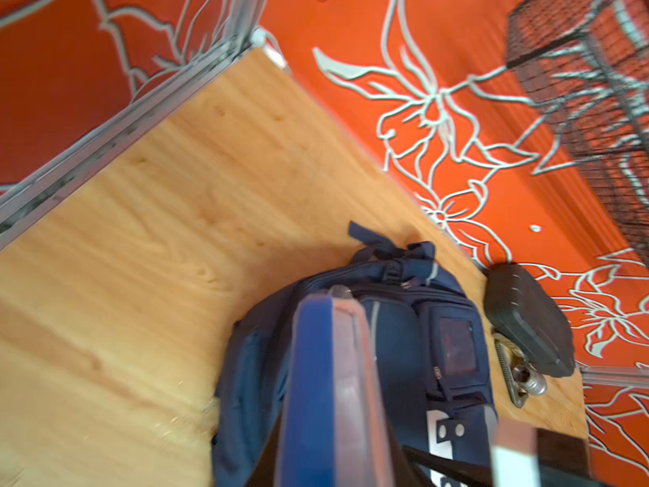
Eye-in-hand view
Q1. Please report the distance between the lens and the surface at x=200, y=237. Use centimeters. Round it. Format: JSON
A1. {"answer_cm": 32}

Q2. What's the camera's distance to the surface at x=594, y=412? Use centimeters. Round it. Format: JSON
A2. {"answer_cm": 77}

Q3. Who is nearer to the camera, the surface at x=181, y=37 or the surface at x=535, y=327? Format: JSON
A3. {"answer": "surface at x=181, y=37"}

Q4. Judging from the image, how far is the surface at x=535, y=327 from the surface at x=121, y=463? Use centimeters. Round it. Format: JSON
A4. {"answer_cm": 68}

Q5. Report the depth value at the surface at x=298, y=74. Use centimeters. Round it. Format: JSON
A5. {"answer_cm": 48}

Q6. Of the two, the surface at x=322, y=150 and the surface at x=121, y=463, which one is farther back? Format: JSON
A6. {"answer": "surface at x=322, y=150"}

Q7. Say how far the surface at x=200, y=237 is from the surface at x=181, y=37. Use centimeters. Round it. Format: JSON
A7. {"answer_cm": 25}

